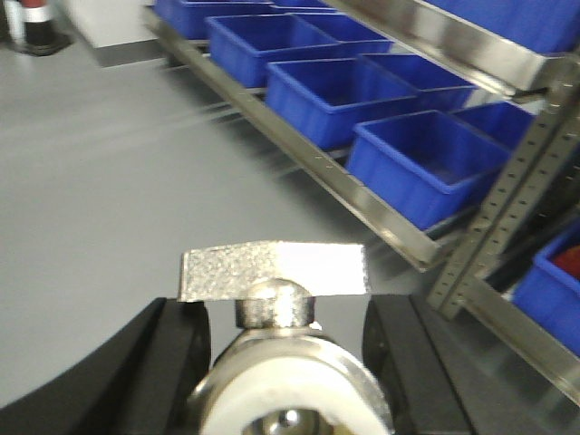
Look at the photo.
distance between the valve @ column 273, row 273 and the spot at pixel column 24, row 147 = 2.00 m
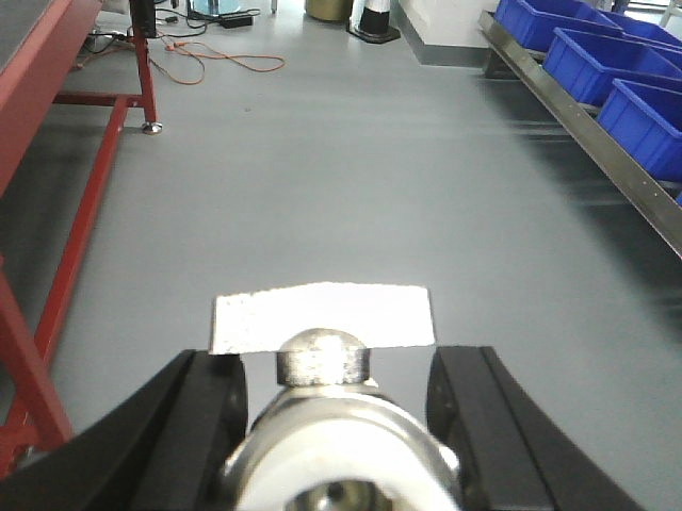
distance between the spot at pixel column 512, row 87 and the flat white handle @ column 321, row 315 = 2.77 m
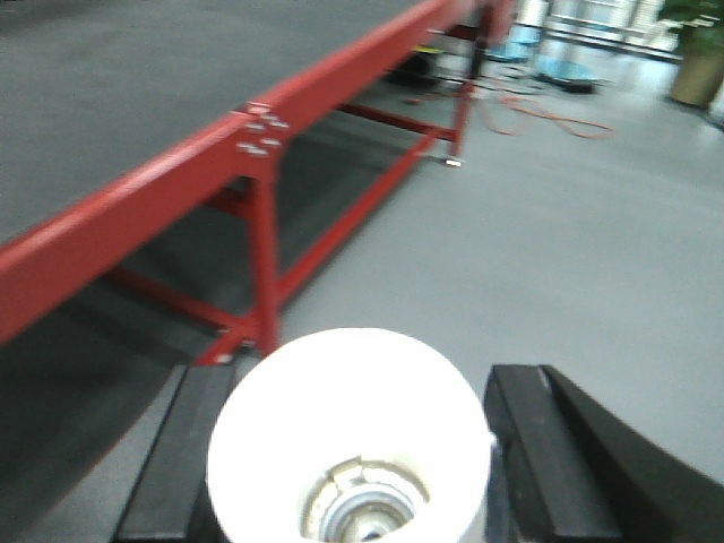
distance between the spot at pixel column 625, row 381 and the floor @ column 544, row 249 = 0.54 m
